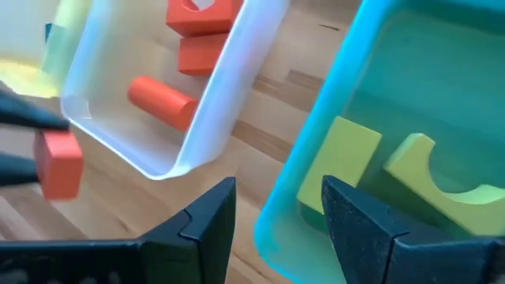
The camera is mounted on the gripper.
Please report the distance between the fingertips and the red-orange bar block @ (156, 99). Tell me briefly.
The separation between the fingertips and the red-orange bar block @ (156, 99) measures 15.3 cm.
